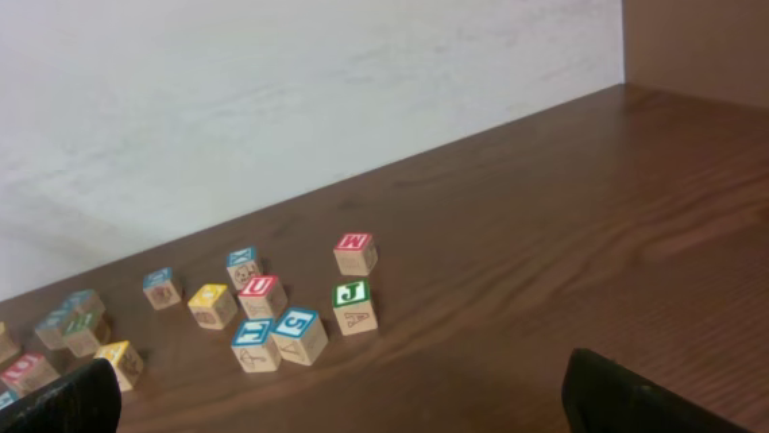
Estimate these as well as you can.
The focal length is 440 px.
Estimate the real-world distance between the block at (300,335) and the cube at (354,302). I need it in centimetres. The distance is about 4.9 cm.
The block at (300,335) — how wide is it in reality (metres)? 0.041 m or so.
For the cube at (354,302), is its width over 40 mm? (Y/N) N.
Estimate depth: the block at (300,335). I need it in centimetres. Somewhere near 32.7 cm.
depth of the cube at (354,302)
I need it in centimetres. 34.3 cm from the camera.
